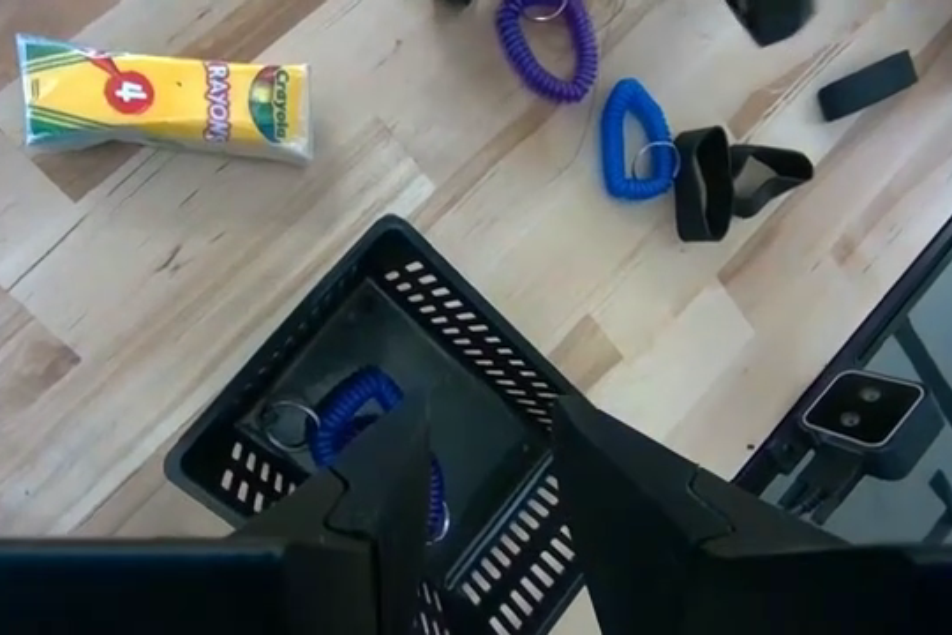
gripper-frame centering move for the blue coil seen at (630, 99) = right: 8.3 cm / up: 6.3 cm
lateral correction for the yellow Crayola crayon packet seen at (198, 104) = left
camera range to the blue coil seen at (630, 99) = 27.5 cm
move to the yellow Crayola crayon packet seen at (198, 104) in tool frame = left: 9.5 cm / up: 5.9 cm / forward: 11.9 cm
